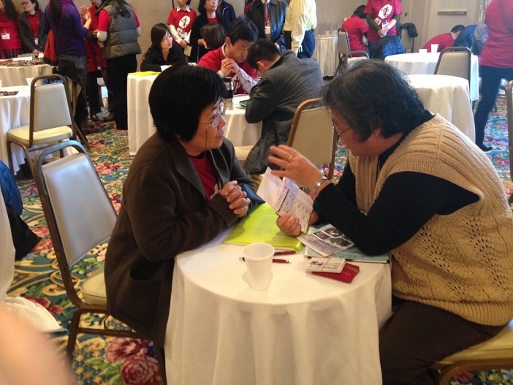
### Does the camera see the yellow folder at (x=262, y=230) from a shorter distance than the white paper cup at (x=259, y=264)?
Nope

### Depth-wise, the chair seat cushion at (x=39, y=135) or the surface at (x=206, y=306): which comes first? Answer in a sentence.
Of the chair seat cushion at (x=39, y=135) and the surface at (x=206, y=306), the camera is closer to the surface at (x=206, y=306).

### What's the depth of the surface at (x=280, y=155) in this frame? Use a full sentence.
The distance from the camera to the surface at (x=280, y=155) comes out to 2.15 m.

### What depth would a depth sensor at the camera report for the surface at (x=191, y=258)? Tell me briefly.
The surface at (x=191, y=258) is at a depth of 2.02 m.

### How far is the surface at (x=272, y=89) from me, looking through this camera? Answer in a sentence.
The photo places the surface at (x=272, y=89) at a depth of 3.51 m.

